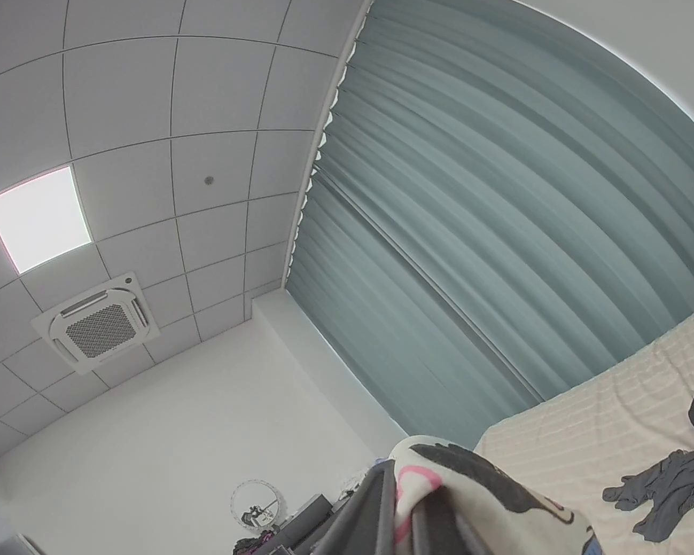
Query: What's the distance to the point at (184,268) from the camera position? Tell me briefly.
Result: The distance between the lens and the point at (184,268) is 233.5 centimeters.
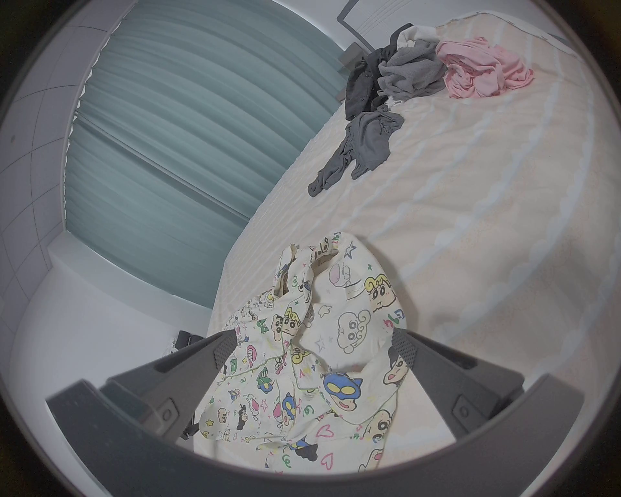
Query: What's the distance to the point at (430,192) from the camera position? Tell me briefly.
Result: The distance between the lens and the point at (430,192) is 18.4 centimeters.
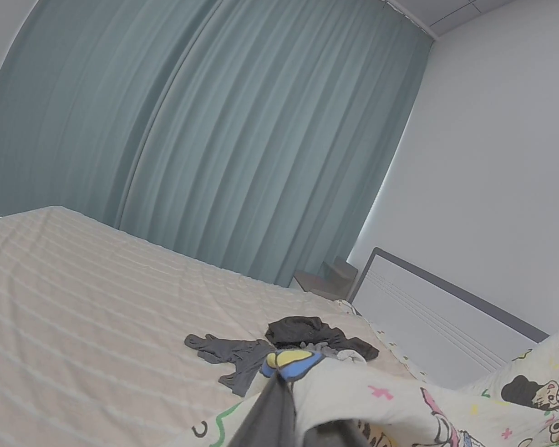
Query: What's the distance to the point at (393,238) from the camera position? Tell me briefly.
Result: The distance between the lens and the point at (393,238) is 140.5 centimeters.
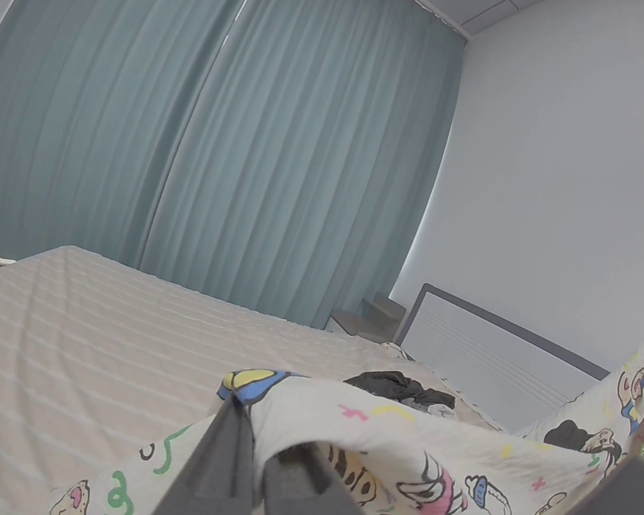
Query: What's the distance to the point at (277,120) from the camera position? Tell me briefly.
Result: The distance between the lens and the point at (277,120) is 146.7 centimeters.
